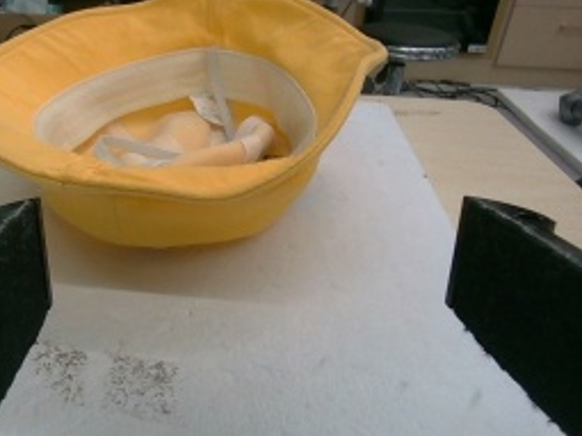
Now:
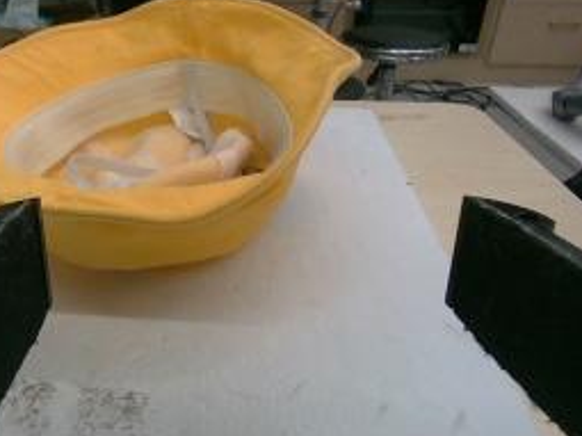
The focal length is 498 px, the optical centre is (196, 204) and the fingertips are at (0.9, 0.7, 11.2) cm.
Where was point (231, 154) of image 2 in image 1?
[255, 139]
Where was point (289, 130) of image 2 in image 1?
[313, 119]
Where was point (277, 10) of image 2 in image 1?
[302, 1]
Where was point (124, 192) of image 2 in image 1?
[160, 170]
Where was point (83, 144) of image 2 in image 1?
[106, 127]
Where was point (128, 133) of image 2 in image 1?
[150, 118]
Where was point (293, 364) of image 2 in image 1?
[316, 341]
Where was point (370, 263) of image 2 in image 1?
[389, 250]
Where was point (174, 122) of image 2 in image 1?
[195, 108]
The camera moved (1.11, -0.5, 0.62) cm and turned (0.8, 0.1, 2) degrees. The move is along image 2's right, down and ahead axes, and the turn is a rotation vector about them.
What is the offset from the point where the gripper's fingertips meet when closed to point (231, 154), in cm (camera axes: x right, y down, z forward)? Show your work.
Same point in image 1: (255, 139)
Lens distortion: small
Corrected for the turn = (255, 139) rotated by (-0.8, -0.1, -2) degrees = (252, 144)
Parallax in x = 252 − 231 = 21 px
Pixels from centre = 252 − 196 = 56 px
Depth = (focal length × move right − pixels from centre × move ahead) / parallax = (498 × 1.11 − 56 × 0.62) / 21 = (552.78 − 34.72) / 21 = 518.06 / 21 = 24.7 cm
Right of the camera = (x − centre x) × depth / focal length = (231 − 196) × 24.7 / 498 = 1.7 cm
Down from the camera = (y − centre y) × depth / focal length = (154 − 204) × 24.7 / 498 = -2.5 cm
From the fingertips = (right, down, depth) − fingertips = (1.7, -2.5, 24.7) − (0.9, 0.7, 11.2) = (0.8, -3.2, 13.5) cm
If I closed now, would that point be between the fingertips? no
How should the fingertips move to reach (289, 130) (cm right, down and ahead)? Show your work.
Same point in image 1: (313, 119)
Lens distortion: small
Corrected for the turn = (313, 119) rotated by (-0.8, -0.1, -2) degrees = (309, 122)
Parallax in x = 309 − 289 = 20 px
Pixels from centre = 309 − 196 = 113 px
Depth = (focal length × move right − pixels from centre × move ahead) / parallax = (498 × 1.11 − 113 × 0.62) / 20 = (552.78 − 70.06) / 20 = 482.72 / 20 = 24.1 cm
Right of the camera = (x − centre x) × depth / focal length = (289 − 196) × 24.1 / 498 = 4.5 cm
Down from the camera = (y − centre y) × depth / focal length = (130 − 204) × 24.1 / 498 = -3.6 cm
From the fingertips = (right, down, depth) − fingertips = (4.5, -3.6, 24.1) − (0.9, 0.7, 11.2) = (3.6, -4.3, 12.9) cm
If I closed now, would that point be between the fingertips? no
